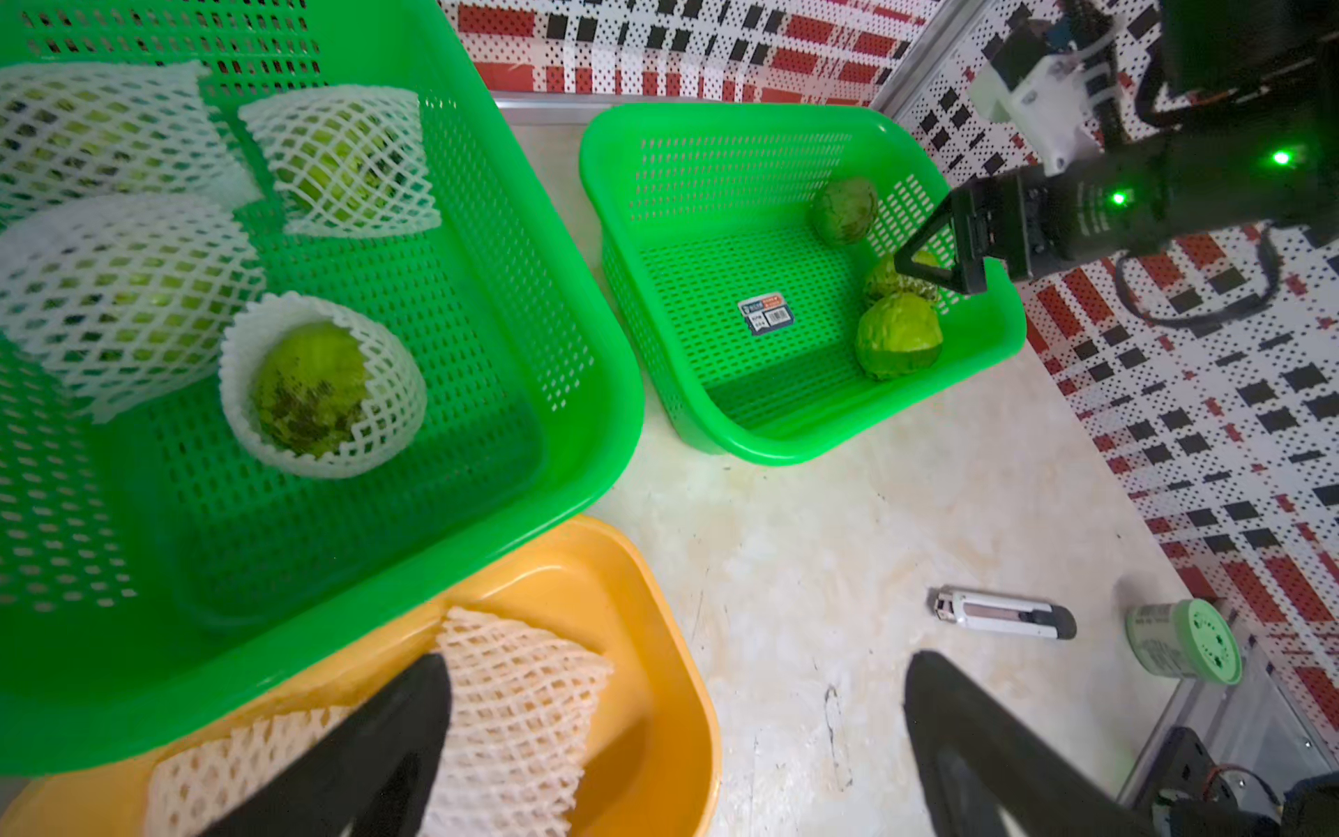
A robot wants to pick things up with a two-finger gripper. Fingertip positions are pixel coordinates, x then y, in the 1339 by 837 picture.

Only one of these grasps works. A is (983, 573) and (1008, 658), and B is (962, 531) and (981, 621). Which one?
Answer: A

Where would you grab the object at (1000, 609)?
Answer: [[996, 587], [1008, 646]]

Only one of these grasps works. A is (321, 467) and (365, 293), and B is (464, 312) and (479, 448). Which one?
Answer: A

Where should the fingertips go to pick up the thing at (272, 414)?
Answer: [[194, 430], [419, 347]]

